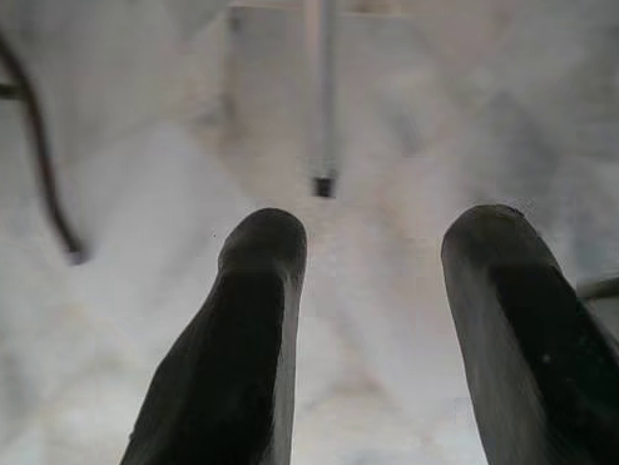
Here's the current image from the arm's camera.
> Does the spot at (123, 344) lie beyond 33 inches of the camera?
No.
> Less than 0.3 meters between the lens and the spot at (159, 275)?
No.
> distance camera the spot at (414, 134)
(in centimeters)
59.5 centimeters.
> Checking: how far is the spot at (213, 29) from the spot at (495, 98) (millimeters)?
393 millimeters.
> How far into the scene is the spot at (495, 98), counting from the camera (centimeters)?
58.4 centimeters.
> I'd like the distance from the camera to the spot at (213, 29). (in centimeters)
70.6 centimeters.
